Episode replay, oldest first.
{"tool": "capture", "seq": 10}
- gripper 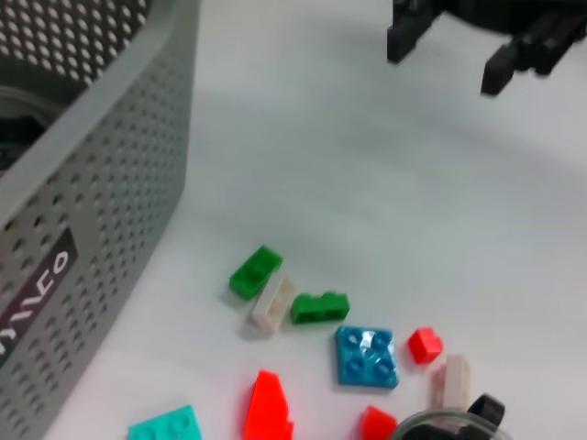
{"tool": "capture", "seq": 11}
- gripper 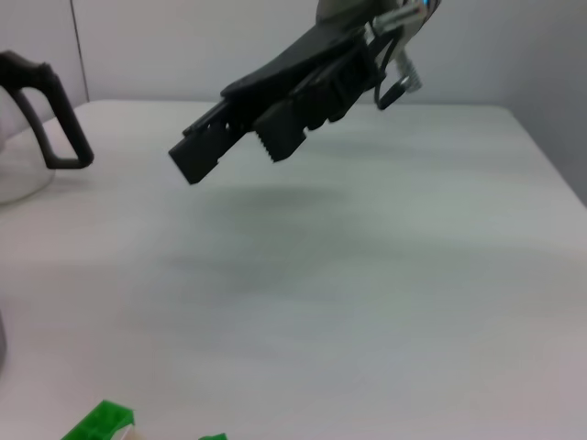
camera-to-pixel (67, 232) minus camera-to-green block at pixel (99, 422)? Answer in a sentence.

Taking the green block at pixel (99, 422) as the reference, pixel (67, 232) is farther away by 190 mm.

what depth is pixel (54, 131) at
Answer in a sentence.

The z-distance from the camera to pixel (54, 131) is 655 mm.

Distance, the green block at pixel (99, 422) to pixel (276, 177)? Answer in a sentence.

As the crow flies, the green block at pixel (99, 422) to pixel (276, 177) is 321 mm.

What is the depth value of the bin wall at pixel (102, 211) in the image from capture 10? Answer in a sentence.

The distance from the camera to the bin wall at pixel (102, 211) in the image from capture 10 comes out to 229 mm.

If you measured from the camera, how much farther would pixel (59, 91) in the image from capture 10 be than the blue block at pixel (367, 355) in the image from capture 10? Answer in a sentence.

The camera's distance to pixel (59, 91) in the image from capture 10 is greater than its distance to the blue block at pixel (367, 355) in the image from capture 10 by 77 mm.

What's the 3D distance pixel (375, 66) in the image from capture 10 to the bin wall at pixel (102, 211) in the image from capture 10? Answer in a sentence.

The Euclidean distance from pixel (375, 66) in the image from capture 10 to the bin wall at pixel (102, 211) in the image from capture 10 measures 341 mm.

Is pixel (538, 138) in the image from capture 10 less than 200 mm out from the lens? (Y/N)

N

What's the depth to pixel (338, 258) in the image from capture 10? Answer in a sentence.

The distance from the camera to pixel (338, 258) in the image from capture 10 is 358 mm.

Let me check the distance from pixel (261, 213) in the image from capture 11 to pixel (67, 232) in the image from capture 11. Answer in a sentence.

The actual distance between pixel (261, 213) in the image from capture 11 and pixel (67, 232) in the image from capture 11 is close to 147 mm.

